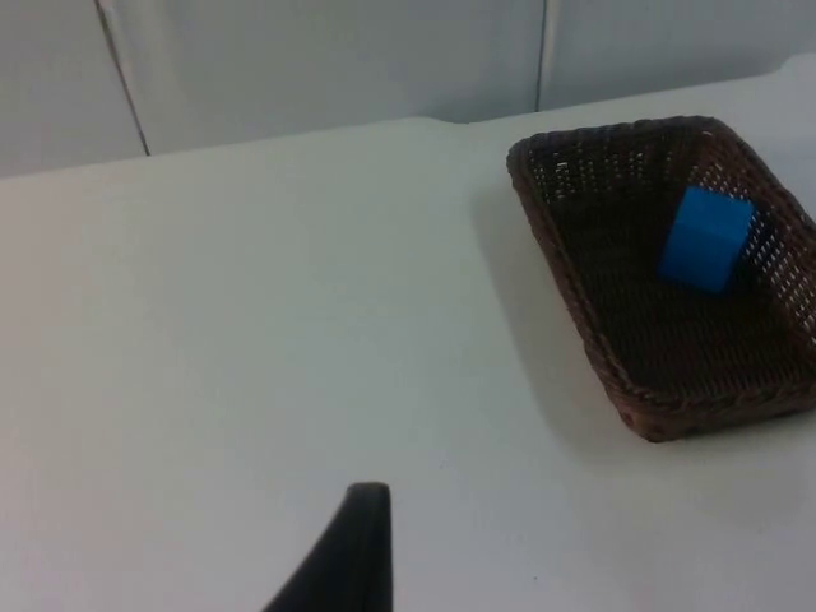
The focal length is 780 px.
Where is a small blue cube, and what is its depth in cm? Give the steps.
Pixel: (712, 222)
Edge pixels: (692, 284), (721, 196)
Apparent size = √((721 − 692)² + (284 − 196)²) = 93 px
Physical size ≈ 6.7 cm
Distance = focal length × physical size ÷ apparent size = 780 × 6.7 ÷ 93 = 56.2 cm
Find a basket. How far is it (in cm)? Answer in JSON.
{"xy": [686, 360], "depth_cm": 54.0}
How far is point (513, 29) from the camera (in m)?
0.754
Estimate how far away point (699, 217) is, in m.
0.562
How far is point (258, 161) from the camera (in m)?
0.753
